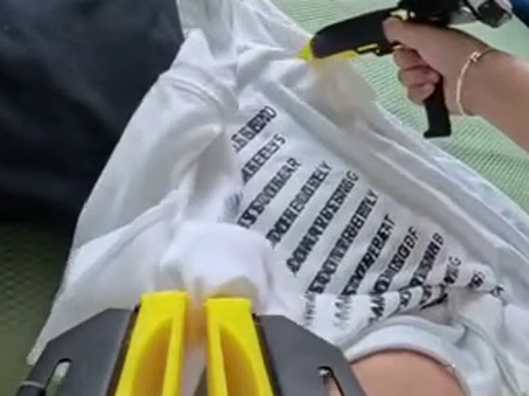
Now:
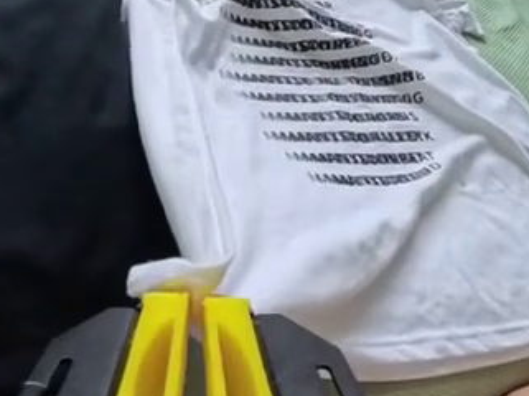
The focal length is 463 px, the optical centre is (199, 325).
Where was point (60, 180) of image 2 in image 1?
[122, 65]
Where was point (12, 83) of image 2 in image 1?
out of view
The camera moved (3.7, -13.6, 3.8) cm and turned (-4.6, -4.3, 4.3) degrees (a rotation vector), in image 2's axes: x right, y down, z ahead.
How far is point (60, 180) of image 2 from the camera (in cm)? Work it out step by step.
In image 1: (122, 65)
Lens distortion: too large to triangulate
Estimated depth ~ 28.4 cm
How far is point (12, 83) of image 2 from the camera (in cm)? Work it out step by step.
In image 1: out of view, so can't triangulate
Estimated depth ~ 27.7 cm
